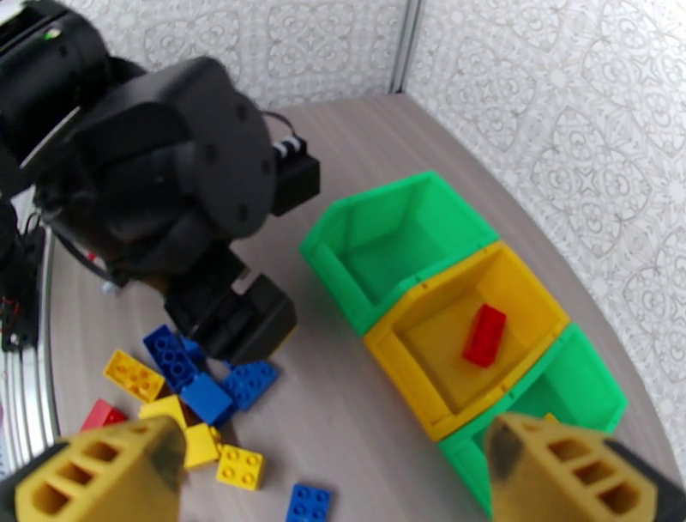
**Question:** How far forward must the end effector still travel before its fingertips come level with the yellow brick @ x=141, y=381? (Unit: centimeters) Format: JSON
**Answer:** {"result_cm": 14.3}

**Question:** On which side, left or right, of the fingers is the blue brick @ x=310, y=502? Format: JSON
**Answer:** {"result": "left"}

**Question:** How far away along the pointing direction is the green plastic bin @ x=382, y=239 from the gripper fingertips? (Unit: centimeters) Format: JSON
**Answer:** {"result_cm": 35.0}

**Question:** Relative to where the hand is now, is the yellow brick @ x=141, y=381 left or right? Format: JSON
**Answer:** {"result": "left"}

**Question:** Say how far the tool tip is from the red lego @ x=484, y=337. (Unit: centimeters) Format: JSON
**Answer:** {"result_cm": 30.0}

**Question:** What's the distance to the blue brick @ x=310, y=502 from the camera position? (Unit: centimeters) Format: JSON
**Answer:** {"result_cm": 24.5}

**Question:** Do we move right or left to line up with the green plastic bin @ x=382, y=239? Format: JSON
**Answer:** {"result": "right"}

